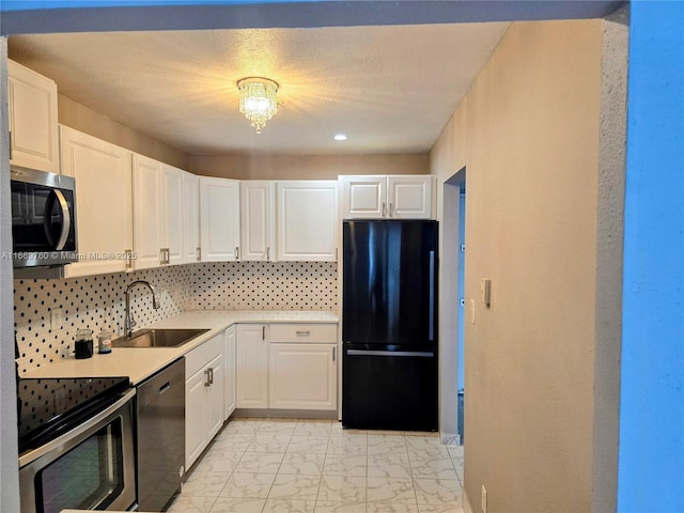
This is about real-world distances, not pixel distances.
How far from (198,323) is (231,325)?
0.27m

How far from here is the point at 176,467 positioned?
2.36 metres

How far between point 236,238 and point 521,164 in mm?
2787

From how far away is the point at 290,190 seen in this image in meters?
3.63

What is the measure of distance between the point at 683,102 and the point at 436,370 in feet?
9.37

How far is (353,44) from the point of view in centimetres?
165

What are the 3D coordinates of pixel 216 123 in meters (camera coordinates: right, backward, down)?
(-0.92, -2.86, -0.97)

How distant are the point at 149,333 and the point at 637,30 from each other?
10.5ft

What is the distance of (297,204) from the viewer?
363 cm

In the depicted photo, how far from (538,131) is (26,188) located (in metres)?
1.84

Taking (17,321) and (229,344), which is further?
(229,344)

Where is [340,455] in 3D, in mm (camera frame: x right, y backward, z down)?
(-12, -2881, 1471)

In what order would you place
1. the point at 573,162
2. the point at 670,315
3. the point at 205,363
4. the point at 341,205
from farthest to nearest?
the point at 341,205, the point at 205,363, the point at 573,162, the point at 670,315

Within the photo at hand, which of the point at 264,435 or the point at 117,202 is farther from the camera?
the point at 264,435

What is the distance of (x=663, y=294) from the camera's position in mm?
596

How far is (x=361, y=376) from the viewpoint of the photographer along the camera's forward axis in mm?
3262

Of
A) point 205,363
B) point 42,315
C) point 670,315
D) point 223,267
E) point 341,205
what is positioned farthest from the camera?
point 223,267

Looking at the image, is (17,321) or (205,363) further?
(205,363)

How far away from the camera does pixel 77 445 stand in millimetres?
1542

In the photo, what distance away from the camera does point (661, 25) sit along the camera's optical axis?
1.92ft

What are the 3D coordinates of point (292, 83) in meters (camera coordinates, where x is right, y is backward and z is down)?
(-0.27, -2.09, -0.93)

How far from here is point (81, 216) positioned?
201 cm

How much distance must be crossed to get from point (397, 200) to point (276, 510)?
2365 millimetres
